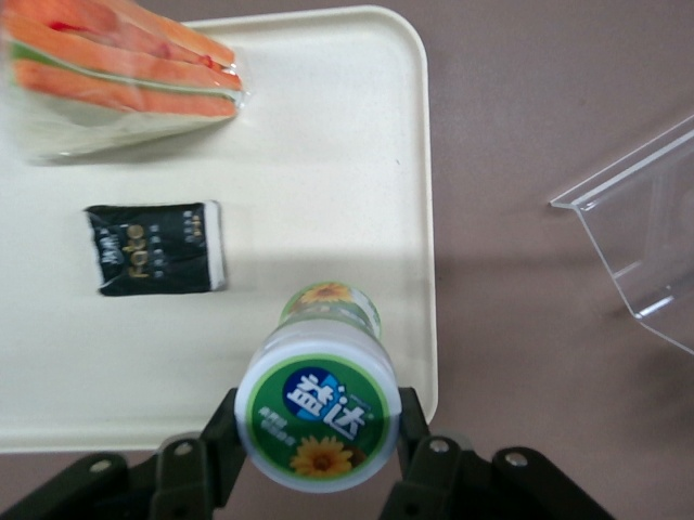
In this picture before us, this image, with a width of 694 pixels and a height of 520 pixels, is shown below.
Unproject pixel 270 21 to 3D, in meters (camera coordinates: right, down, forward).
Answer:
(-0.047, -0.140, 0.241)

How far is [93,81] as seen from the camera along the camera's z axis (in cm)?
17.1

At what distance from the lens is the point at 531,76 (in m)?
0.24

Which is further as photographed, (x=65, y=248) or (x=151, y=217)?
(x=65, y=248)

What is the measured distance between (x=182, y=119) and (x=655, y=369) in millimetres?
323

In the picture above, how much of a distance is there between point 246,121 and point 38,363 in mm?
223

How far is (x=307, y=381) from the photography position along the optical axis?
0.13m

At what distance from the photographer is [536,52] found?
243mm

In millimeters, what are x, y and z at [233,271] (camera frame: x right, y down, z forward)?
(-76, 7, 271)

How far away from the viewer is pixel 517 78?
0.806 feet

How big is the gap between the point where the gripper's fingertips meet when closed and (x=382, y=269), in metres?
0.12

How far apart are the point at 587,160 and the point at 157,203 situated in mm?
268

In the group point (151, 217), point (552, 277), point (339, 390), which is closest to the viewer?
point (339, 390)

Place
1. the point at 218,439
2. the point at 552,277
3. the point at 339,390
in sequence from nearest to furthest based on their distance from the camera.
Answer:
the point at 218,439 → the point at 339,390 → the point at 552,277

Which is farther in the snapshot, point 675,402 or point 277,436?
point 675,402

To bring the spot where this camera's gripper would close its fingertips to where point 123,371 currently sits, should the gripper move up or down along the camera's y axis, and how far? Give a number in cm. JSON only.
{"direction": "down", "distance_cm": 2.3}

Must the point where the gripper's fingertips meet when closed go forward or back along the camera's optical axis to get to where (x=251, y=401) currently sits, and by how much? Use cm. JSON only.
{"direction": "back", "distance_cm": 2.2}

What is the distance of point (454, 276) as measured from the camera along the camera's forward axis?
0.872 ft

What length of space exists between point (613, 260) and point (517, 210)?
68 mm

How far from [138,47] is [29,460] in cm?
30.2

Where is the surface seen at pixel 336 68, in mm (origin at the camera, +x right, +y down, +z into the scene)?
(-9, -115, 248)

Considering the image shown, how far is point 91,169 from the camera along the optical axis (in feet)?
0.87

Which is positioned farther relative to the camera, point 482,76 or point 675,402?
point 675,402

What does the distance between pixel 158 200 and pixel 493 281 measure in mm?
219

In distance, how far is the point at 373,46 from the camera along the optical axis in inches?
9.64

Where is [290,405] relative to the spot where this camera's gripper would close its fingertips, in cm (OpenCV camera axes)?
(-1.0, -0.7, -2.1)

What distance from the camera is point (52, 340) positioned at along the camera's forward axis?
0.937 feet
